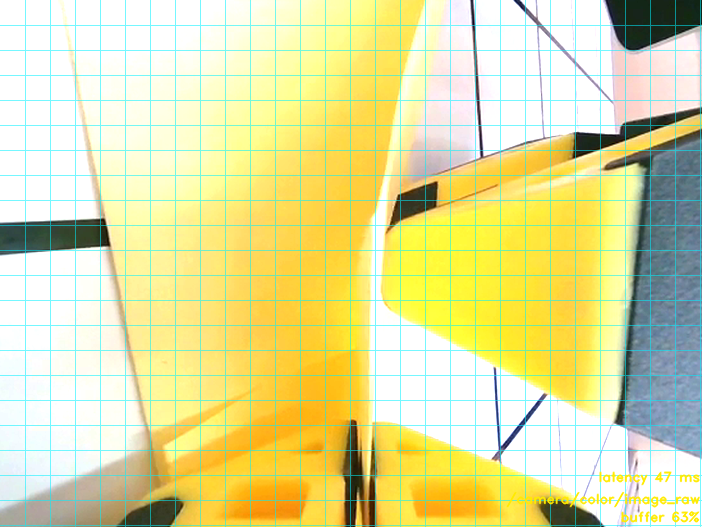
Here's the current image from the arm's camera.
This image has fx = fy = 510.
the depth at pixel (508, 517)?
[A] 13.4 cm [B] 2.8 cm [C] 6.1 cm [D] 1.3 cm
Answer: C
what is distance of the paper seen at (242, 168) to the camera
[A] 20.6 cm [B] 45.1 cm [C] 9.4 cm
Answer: C
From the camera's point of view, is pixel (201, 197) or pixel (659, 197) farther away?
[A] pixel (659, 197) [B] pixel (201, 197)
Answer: B
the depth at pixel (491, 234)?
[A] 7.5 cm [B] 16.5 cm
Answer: A
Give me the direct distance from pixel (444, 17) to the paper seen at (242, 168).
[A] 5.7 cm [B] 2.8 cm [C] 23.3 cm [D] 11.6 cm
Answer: D
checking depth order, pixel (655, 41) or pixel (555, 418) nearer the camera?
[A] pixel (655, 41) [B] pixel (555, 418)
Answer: A
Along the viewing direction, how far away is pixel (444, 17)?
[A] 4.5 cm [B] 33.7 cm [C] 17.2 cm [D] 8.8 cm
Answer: C
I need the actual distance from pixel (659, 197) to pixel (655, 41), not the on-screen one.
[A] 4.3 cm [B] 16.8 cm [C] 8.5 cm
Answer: C
